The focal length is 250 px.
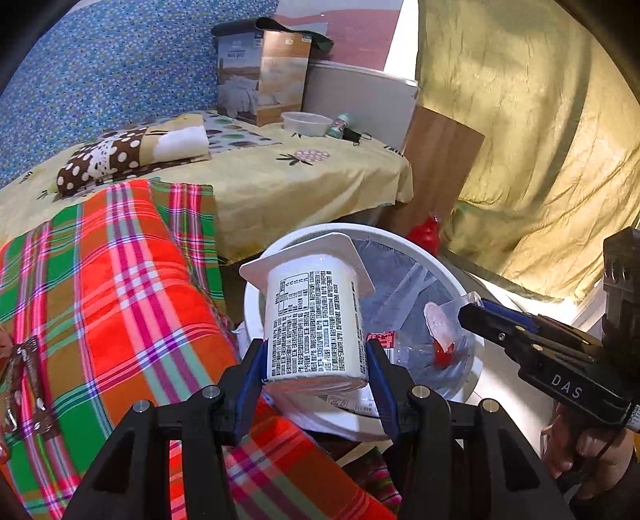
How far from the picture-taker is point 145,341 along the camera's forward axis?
0.470 feet

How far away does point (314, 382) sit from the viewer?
0.10 meters

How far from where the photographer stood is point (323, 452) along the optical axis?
135 millimetres

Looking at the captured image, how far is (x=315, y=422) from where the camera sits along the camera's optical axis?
0.470ft

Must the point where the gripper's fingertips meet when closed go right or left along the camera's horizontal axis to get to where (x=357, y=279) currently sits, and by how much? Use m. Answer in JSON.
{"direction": "right", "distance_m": 0.021}

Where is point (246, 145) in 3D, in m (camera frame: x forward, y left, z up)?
(0.718, 0.240, 0.459)

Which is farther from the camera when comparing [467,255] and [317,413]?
[467,255]

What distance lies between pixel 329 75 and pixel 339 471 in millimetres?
1380

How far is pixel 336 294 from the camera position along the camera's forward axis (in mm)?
109

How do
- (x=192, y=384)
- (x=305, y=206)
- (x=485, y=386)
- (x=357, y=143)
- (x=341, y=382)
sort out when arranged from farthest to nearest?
(x=357, y=143), (x=485, y=386), (x=305, y=206), (x=192, y=384), (x=341, y=382)

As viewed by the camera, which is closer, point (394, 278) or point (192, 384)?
point (192, 384)

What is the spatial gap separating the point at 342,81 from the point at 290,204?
0.83m

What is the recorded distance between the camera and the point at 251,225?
1.810 feet

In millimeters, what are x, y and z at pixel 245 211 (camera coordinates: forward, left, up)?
(519, 161, 154)

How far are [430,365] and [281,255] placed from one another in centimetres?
20.5

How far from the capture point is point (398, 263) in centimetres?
31.3

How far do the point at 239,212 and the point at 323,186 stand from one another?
25.7 centimetres

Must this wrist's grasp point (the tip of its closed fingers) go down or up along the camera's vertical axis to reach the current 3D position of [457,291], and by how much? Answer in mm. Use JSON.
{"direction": "up", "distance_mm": 23}

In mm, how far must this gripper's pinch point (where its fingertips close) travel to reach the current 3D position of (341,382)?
36

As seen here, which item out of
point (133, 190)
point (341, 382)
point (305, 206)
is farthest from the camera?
point (305, 206)

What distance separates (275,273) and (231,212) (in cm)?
43.0

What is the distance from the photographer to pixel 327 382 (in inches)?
3.77

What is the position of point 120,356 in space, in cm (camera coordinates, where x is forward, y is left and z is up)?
(13.0, 14.3, -5.4)

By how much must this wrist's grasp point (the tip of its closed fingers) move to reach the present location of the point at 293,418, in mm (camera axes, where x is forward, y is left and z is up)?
(17, 16, -58)

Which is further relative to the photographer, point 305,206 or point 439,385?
point 305,206

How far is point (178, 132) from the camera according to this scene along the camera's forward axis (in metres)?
0.50

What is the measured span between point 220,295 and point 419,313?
294 millimetres
